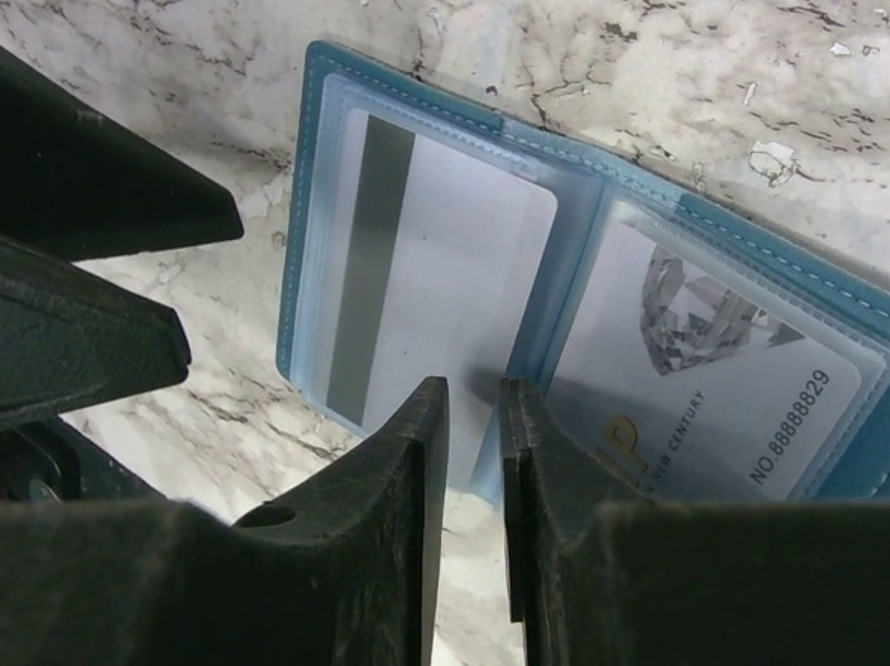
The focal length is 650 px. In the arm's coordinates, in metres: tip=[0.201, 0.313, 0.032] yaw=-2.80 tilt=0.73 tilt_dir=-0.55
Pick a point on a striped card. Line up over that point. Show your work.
Striped card: pixel (443, 269)
Where the gripper would land: (489, 380)
Offset right in the picture ≈ -0.010 m
Offset up in the picture ≈ 0.027 m
Picture right, in the arm's axes = (cos(yaw), sin(yaw)) = (cos(-2.80), sin(-2.80)) = (-0.942, -0.335)
Picture up, in the arm's axes = (-sin(yaw), cos(yaw)) = (0.335, -0.942)
Move = offset right × picture right + offset up × picture up = -0.010 × (-0.942, -0.335) + 0.027 × (0.335, -0.942) = (0.018, -0.022) m
New position = tip + move = (0.201, 0.313) + (0.018, -0.022) = (0.219, 0.291) m
Length of the move = √(0.018² + (-0.022)²) = 0.028 m
Already lined up (within 0.02 m)? 0.028 ≥ 0.02, so no
